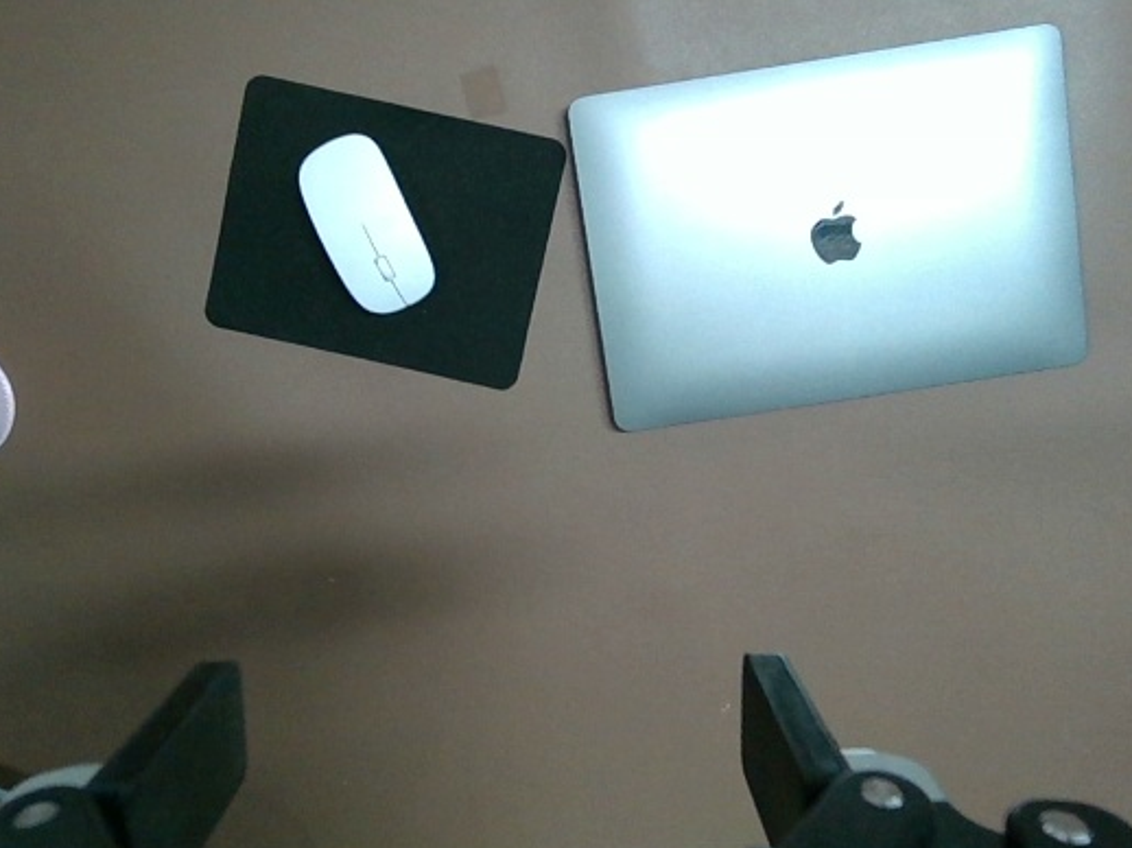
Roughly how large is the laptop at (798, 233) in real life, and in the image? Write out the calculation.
Real span ≈ 30.2 cm
Edge pixels: (591, 265), (1073, 192)
Apparent span = √((1073 − 591)² + (265 − 192)²) = 487 px
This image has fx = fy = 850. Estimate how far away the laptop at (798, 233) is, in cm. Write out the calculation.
Depth = focal length × real span / apparent span = 850 × 30.2 / 487 = 52.7 cm
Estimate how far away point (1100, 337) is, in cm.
53.4
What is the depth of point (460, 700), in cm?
57.2
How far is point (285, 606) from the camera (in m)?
0.567
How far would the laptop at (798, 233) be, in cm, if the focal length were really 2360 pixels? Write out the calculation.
Depth = focal length × real span / apparent span = 2360 × 30.2 / 487 = 146.3 cm
